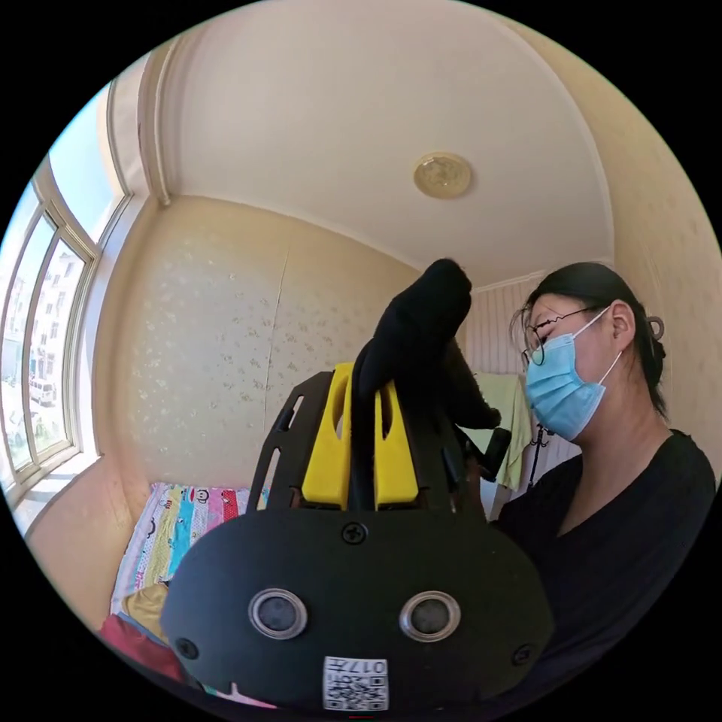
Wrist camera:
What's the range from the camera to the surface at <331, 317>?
Estimated at 1.68 m.
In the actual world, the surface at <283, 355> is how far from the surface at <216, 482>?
Around 1.10 m.
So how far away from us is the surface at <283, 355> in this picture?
1.50 m, roughly.
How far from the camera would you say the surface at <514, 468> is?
Maybe 1.50 m.
